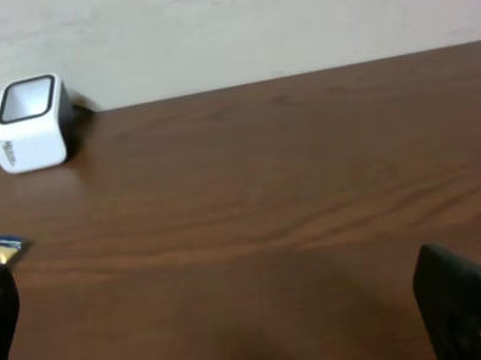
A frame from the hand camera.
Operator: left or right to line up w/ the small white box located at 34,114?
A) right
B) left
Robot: B) left
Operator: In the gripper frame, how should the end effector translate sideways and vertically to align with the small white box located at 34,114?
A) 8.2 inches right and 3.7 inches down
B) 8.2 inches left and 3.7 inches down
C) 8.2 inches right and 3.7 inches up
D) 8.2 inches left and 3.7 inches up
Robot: B) 8.2 inches left and 3.7 inches down
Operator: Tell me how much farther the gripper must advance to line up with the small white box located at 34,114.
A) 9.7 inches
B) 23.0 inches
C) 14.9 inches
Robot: C) 14.9 inches
